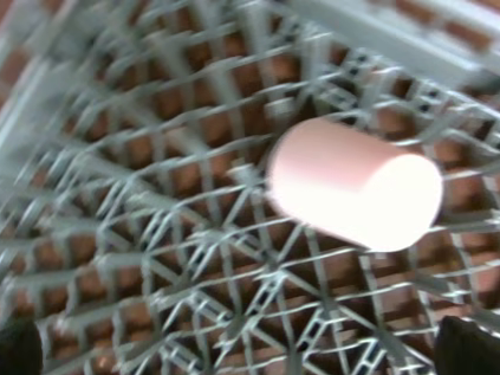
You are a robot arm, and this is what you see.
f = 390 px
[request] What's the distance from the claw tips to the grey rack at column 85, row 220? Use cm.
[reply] 30.2 centimetres
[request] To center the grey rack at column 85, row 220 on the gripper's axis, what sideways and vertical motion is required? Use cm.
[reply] 14.7 centimetres to the left and 8.5 centimetres down
